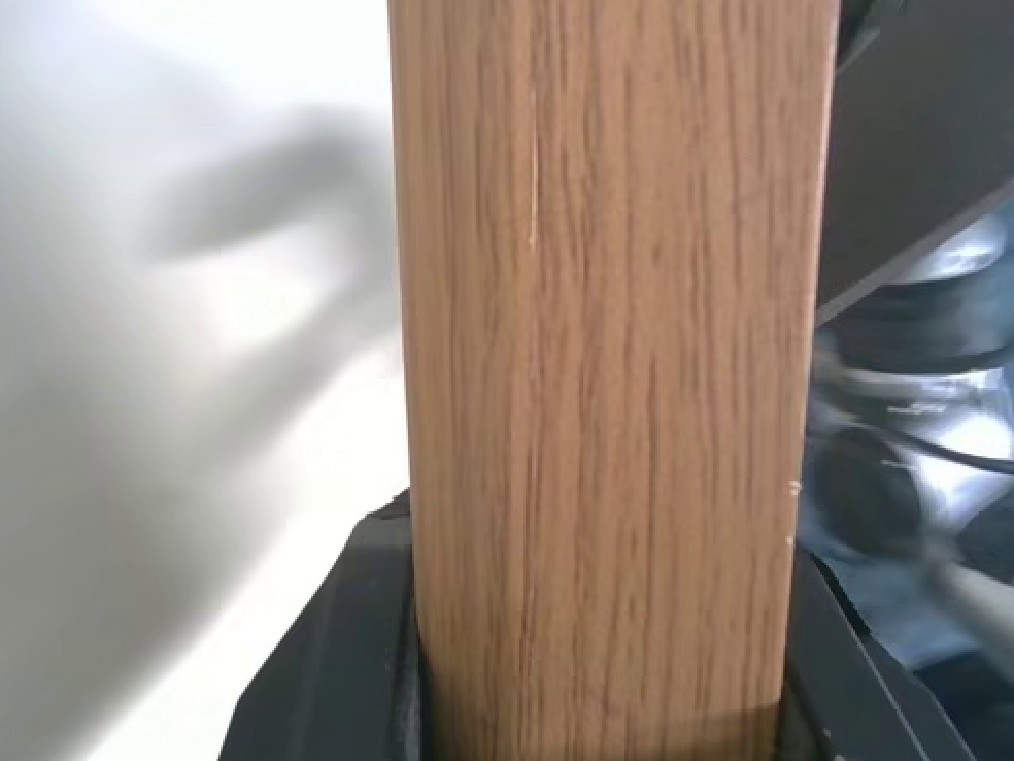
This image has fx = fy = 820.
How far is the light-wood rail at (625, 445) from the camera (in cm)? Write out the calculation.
Actual size ~ 2.9 cm
Edge pixels: (409, 445), (800, 445)
Apparent size = 800 - 409 = 391 px
Distance = focal length * actual size / apparent size = 820 * 2.9 / 391 = 6.1 cm
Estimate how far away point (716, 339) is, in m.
0.057
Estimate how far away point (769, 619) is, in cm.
6.1
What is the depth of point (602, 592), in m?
0.059
